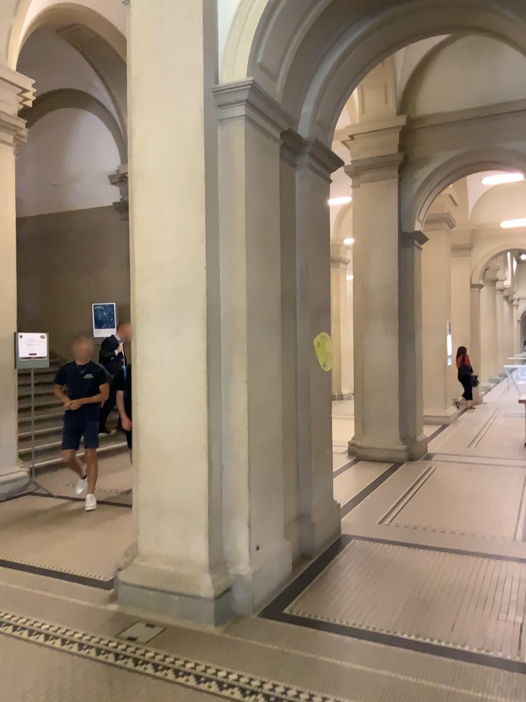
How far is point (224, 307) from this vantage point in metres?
3.60

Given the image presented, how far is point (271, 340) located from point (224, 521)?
1196 mm

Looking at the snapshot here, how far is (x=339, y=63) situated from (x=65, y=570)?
4329mm

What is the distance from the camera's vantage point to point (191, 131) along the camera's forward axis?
3.52 metres

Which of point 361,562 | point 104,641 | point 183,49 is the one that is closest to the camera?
point 104,641

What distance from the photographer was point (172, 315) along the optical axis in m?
3.58

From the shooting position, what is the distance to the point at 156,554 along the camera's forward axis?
3.63 metres

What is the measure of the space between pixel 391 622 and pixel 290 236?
8.72 feet

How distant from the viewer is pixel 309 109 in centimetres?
449

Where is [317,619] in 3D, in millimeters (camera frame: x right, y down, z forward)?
(329, 1624, 3422)

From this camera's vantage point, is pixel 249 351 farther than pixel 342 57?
No

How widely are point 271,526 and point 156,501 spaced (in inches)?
31.1

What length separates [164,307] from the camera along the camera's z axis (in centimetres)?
361

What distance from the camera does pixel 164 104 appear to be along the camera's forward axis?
11.9 ft

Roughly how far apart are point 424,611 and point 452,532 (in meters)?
1.50

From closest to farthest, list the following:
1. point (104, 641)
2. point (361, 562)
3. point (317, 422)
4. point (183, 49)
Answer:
point (104, 641)
point (183, 49)
point (361, 562)
point (317, 422)

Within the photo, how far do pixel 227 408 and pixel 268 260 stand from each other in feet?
3.39

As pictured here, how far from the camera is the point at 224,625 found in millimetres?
3369

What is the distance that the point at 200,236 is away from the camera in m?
3.50

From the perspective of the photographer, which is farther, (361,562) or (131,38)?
(361,562)

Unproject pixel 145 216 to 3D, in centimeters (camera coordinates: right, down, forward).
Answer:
(-74, -80, 369)

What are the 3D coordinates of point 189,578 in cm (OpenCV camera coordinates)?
(-44, 142, 351)
